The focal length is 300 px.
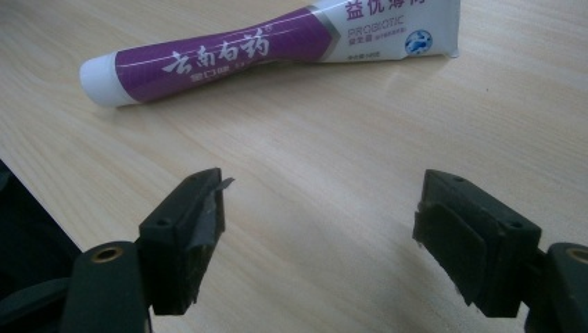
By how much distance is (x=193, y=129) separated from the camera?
0.164 metres

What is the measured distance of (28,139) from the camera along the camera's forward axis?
18.1cm

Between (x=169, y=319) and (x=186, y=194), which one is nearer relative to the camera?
(x=186, y=194)

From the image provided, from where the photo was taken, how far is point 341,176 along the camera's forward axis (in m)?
0.138

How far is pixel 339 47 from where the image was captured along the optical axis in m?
0.148

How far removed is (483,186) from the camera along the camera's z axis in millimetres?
125

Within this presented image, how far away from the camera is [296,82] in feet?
0.550

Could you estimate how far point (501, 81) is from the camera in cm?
14.7

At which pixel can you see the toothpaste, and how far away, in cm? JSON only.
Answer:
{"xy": [264, 45], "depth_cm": 14.1}

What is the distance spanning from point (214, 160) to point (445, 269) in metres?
0.113

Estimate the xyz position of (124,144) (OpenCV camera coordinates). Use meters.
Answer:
(-0.094, -0.012, 0.167)

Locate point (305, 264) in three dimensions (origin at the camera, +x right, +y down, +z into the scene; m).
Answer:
(0.005, 0.040, 0.123)

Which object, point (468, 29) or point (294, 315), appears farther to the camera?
point (468, 29)

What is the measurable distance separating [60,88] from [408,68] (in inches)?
8.63

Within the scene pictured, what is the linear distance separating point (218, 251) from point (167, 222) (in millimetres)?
71

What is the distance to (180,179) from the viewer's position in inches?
5.95

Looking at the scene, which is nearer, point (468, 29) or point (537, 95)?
point (537, 95)

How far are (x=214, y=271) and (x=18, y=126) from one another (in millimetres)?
166
